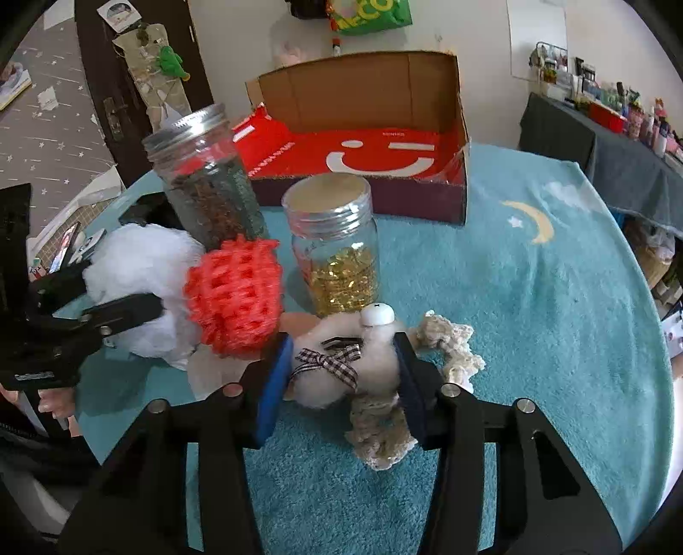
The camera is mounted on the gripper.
Input: how far is the open cardboard box near (363,141) from the white plush toy near (346,363) in real life
Output: 352 millimeters
Input: how far is the red knitted ball near (235,295) from the cream crochet scrunchie near (448,354) in real life
Output: 95 millimeters
Input: how far is the spot at pixel (137,295) from the spot at pixel (271,306) in real life
Output: 79 millimeters
Input: how far is the spot at pixel (241,152) from the spot at pixel (534,116) in real life
Output: 1123 millimeters
Input: how far is the spot at pixel (141,223) from the spot at pixel (160,185) in real life
Output: 365 millimeters
Input: Depth comparison between the spot at pixel (233,336) and the open cardboard box near (363,141): which is farther?
Output: The open cardboard box near (363,141)
Input: Are the camera and the spot at pixel (534,116) separated by more than 2000 millimeters?
Output: No
